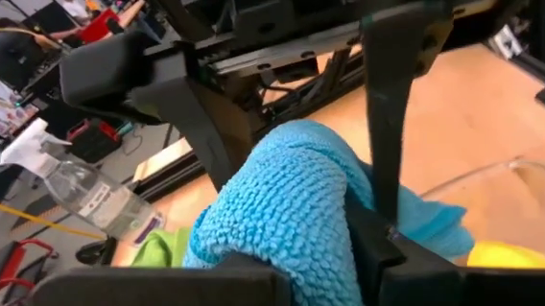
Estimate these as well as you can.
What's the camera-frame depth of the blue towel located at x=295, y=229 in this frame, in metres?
Around 0.077 metres.

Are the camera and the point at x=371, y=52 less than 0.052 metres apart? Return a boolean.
False

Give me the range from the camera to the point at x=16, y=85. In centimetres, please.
Roughly 356.1 centimetres.

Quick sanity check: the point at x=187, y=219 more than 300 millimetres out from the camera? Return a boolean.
True

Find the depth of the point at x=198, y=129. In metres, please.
Around 0.138 metres.

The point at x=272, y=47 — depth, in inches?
Estimated at 5.3 inches.

